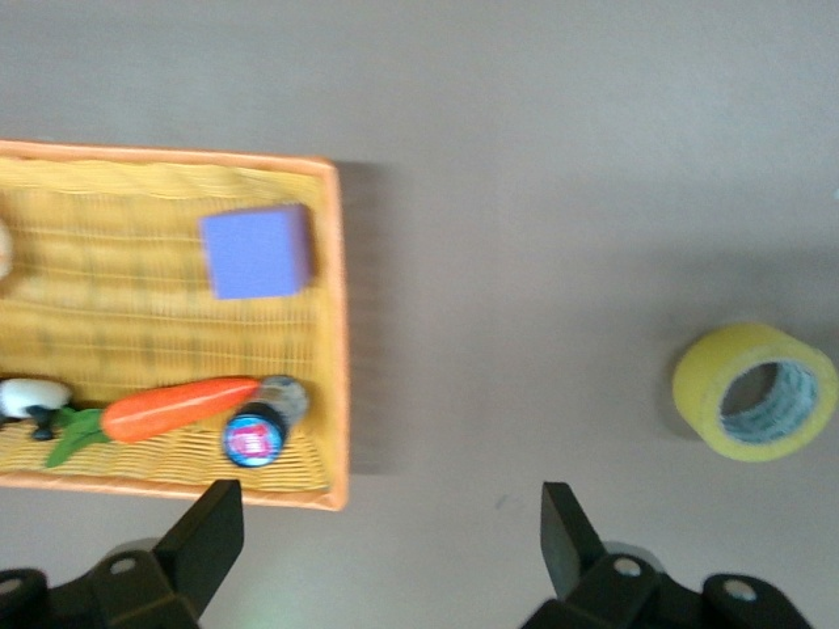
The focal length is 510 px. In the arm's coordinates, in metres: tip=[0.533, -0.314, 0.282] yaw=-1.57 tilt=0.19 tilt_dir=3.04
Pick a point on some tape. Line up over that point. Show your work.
Tape: at (774, 429)
Going straight down, the gripper lands at: (417, 301)
Error right in the picture: about 0.305 m
Error up in the picture: about -0.110 m
Picture right, in the arm's axes = (cos(yaw), sin(yaw)) = (cos(-1.57), sin(-1.57)) = (0.001, -1.000)
Picture up, in the arm's axes = (-sin(yaw), cos(yaw)) = (1.000, 0.001)
Move = error right * picture right + error up * picture up = 0.305 * (0.001, -1.000) + (-0.110) * (1.000, 0.001) = (-0.110, -0.305) m
Goal = tip + move = (0.533, -0.314) + (-0.110, -0.305) = (0.423, -0.619) m
Distance to move = sqrt((-0.110)^2 + (-0.305)^2) = 0.324 m
Lined up already (within 0.02 m)? 0.324 >= 0.02, so no
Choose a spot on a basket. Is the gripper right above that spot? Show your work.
Basket: at (112, 313)
Going straight down, the gripper lands at: (417, 301)
Error right in the picture: about -0.268 m
Error up in the picture: about -0.006 m
Picture right, in the arm's axes = (cos(yaw), sin(yaw)) = (cos(-1.57), sin(-1.57)) = (0.001, -1.000)
Picture up, in the arm's axes = (-sin(yaw), cos(yaw)) = (1.000, 0.001)
Move = error right * picture right + error up * picture up = -0.268 * (0.001, -1.000) + (-0.006) * (1.000, 0.001) = (-0.006, 0.268) m
Goal = tip + move = (0.533, -0.314) + (-0.006, 0.268) = (0.527, -0.046) m
Distance to move = sqrt((-0.006)^2 + 0.268^2) = 0.268 m
Lined up (within 0.02 m)? 0.268 >= 0.02, so no
